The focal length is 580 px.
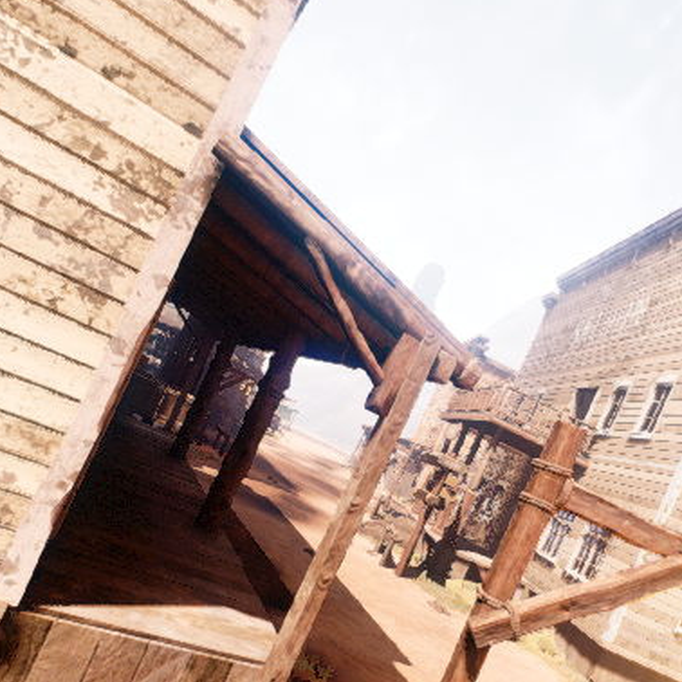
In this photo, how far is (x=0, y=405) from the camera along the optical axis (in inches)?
133

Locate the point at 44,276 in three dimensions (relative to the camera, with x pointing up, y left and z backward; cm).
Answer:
(33, 169, -347)

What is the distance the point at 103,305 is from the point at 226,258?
3.11 m

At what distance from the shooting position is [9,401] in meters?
3.39

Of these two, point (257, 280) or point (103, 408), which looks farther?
point (257, 280)

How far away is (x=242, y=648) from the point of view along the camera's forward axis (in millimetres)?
4043

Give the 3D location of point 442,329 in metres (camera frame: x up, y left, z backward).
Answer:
(0.06, -0.78, -4.41)

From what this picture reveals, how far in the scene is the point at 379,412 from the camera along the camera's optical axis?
13.3 ft

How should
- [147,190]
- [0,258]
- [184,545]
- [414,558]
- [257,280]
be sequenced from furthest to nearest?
[414,558]
[257,280]
[184,545]
[147,190]
[0,258]

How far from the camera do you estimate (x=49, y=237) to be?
3478 millimetres

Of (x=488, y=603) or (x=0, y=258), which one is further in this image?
(x=0, y=258)

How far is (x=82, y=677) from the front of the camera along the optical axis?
3513 mm

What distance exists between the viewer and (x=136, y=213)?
143 inches

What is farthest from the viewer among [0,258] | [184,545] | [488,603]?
[184,545]

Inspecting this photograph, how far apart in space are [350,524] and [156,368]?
31.9m

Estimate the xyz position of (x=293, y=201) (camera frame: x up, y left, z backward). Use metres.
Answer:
(0.84, 0.29, -3.79)

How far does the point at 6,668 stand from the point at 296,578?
7047 mm

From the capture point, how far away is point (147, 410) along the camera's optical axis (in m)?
15.4

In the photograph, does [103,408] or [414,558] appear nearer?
[103,408]

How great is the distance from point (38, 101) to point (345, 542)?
3.24 m

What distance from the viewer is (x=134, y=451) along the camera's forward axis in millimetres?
9408

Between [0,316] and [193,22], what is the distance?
6.71 ft

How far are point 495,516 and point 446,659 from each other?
39.8 feet
